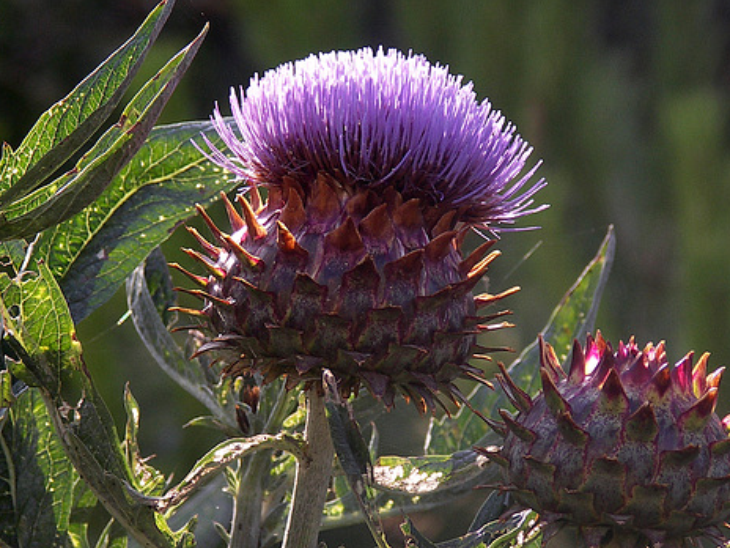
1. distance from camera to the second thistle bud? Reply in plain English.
The estimated depth of the second thistle bud from the camera is 40.2 cm.
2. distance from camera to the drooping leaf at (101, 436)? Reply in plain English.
The estimated depth of the drooping leaf at (101, 436) from the camera is 36.3 cm.
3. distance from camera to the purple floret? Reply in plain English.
The estimated depth of the purple floret from the camera is 42.6 cm.
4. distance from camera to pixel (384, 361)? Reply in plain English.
The estimated depth of pixel (384, 361) from the camera is 41.1 cm.
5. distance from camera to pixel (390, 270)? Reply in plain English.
The estimated depth of pixel (390, 270) from the camera is 41.9 cm.
